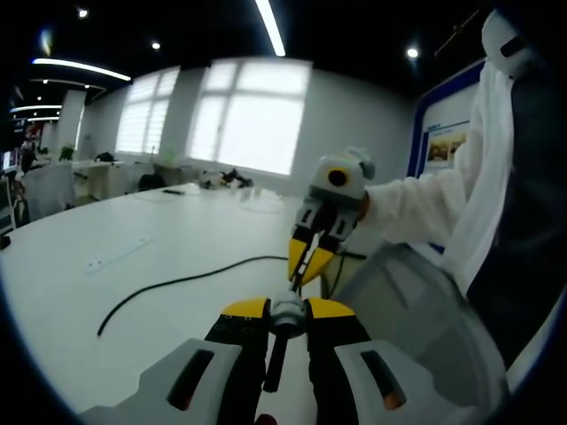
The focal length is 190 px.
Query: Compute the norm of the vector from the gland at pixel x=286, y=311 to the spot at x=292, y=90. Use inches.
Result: Around 107.3 in, point to point.
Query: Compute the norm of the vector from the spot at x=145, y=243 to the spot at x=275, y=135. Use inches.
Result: Around 87.5 in, point to point.
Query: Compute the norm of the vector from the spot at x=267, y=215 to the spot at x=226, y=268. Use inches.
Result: Around 25.0 in, point to point.
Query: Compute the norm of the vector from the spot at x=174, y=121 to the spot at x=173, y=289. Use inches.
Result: Around 124.7 in, point to point.
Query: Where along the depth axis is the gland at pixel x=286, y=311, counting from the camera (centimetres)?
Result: Roughly 9.1 cm.
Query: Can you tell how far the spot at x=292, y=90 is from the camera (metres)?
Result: The depth is 2.176 m.
